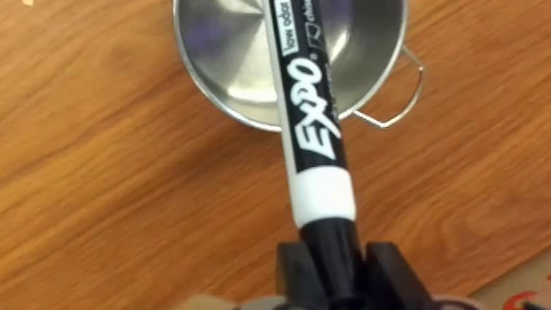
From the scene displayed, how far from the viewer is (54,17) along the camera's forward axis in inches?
12.85

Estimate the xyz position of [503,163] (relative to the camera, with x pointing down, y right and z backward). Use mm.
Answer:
(6, 130, -384)

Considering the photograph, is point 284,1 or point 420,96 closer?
point 284,1

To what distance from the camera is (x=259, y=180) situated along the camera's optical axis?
361 millimetres

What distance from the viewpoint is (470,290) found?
39.7 cm

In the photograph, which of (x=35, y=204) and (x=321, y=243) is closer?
(x=321, y=243)

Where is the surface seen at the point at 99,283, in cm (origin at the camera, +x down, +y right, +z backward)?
(7.2, -9.9, -35.7)

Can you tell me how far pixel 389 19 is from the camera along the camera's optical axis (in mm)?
286

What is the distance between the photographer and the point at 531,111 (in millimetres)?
380

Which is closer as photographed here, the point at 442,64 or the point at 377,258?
the point at 377,258

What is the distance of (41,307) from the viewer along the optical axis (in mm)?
354

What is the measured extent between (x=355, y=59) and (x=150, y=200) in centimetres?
13.6

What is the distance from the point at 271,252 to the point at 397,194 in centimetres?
8.0

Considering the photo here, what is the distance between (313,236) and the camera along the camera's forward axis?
0.179 m

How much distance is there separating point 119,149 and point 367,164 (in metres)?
0.138

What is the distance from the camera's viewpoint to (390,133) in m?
0.369

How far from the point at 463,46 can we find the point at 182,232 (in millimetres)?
184
